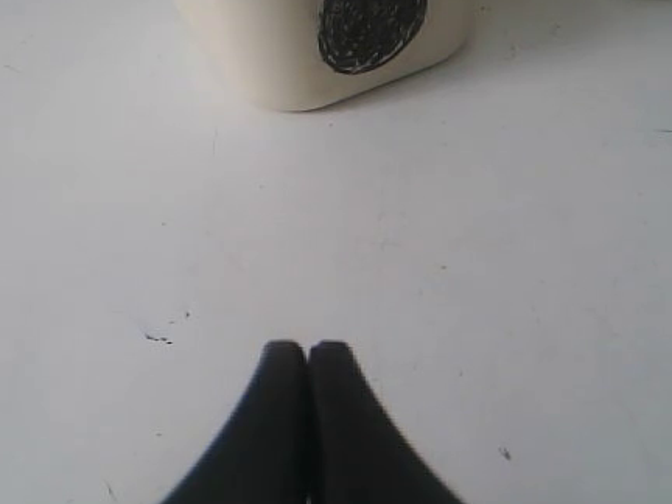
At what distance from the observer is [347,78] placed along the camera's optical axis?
43.7 cm

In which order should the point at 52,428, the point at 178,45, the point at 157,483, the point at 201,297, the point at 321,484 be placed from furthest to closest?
1. the point at 178,45
2. the point at 201,297
3. the point at 52,428
4. the point at 157,483
5. the point at 321,484

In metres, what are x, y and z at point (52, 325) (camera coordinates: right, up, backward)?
(-0.128, -0.033, -0.344)

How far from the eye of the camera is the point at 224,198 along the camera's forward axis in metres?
0.397

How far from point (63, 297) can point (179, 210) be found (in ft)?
0.242

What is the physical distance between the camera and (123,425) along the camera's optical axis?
29.9cm

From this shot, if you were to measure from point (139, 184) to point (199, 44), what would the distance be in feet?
0.485

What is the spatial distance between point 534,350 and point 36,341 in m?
0.211

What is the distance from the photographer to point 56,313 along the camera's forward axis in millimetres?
349

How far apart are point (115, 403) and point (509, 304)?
0.163m

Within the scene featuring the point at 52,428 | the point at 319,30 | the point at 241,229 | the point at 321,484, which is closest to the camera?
the point at 321,484

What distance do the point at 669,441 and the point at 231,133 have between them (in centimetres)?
27.9

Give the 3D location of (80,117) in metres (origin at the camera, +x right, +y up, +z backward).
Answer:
(-0.165, 0.086, -0.481)

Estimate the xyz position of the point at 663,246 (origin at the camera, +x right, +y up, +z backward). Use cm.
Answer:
(13.7, 0.3, -33.2)

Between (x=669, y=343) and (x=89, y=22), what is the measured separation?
0.482 meters

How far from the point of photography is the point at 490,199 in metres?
0.368

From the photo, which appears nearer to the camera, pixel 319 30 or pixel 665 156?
pixel 665 156

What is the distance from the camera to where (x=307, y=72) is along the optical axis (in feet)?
1.392

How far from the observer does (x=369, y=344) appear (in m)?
0.312

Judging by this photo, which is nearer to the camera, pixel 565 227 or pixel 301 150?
pixel 565 227

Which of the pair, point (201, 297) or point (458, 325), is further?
point (201, 297)

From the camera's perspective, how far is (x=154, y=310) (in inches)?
13.50

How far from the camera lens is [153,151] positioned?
440 millimetres
